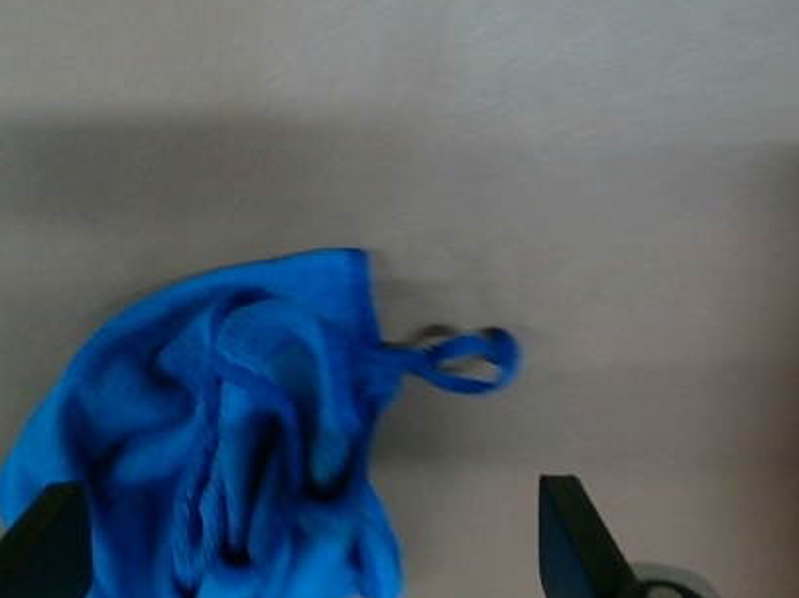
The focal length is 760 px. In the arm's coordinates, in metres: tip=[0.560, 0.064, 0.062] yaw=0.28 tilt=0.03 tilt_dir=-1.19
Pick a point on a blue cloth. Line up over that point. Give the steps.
Blue cloth: pixel (213, 418)
Going straight down, the gripper lands at: (321, 430)
Error right in the picture ≈ -0.027 m
Error up in the picture ≈ 0.005 m
Picture right, in the arm's axes = (cos(yaw), sin(yaw)) = (cos(0.28), sin(0.28)) = (0.961, 0.276)
Picture up, in the arm's axes = (-sin(yaw), cos(yaw)) = (-0.276, 0.961)
Move = error right × picture right + error up × picture up = -0.027 × (0.961, 0.276) + 0.005 × (-0.276, 0.961) = (-0.027, -0.003) m
Goal = tip + move = (0.560, 0.064) + (-0.027, -0.003) = (0.533, 0.061) m
Length of the move = √((-0.027)² + (-0.003)²) = 0.027 m
Lined up before the move (within 0.02 m)? 0.027 ≥ 0.02, so no
